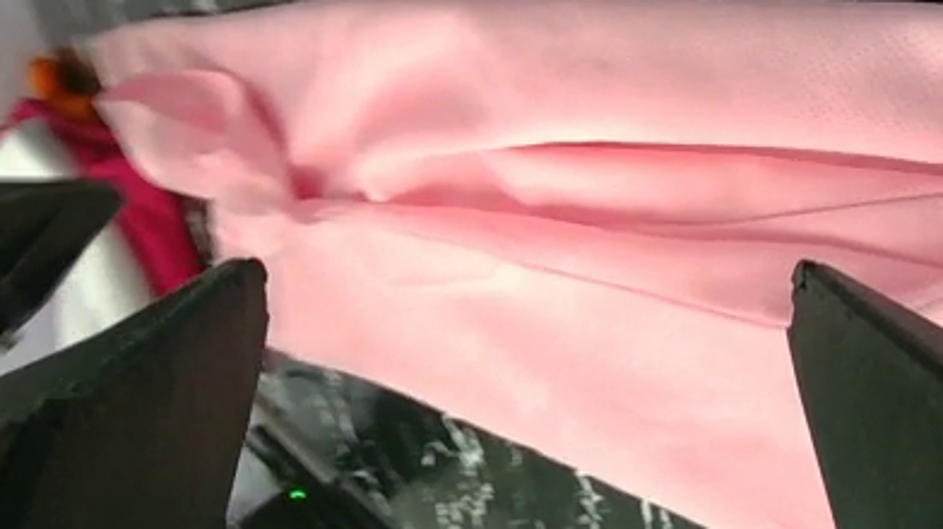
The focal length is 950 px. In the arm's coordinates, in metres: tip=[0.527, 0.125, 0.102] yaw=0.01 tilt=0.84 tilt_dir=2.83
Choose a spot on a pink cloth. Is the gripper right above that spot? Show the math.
Pink cloth: at (532, 210)
Where the gripper would land: (801, 98)
Error right in the picture ≈ -0.086 m
Error up in the picture ≈ -0.083 m
Picture right, in the arm's axes = (cos(yaw), sin(yaw)) = (cos(0.01), sin(0.01)) = (1.000, 0.010)
Picture up, in the arm's axes = (-sin(yaw), cos(yaw)) = (-0.010, 1.000)
Move = error right × picture right + error up × picture up = -0.086 × (1.000, 0.010) + (-0.083) × (-0.010, 1.000) = (-0.085, -0.084) m
New position = tip + move = (0.527, 0.125) + (-0.085, -0.084) = (0.442, 0.041) m
Length of the move = √((-0.085)² + (-0.084)²) = 0.120 m
Lined up (within 0.02 m)? 0.120 ≥ 0.02, so no
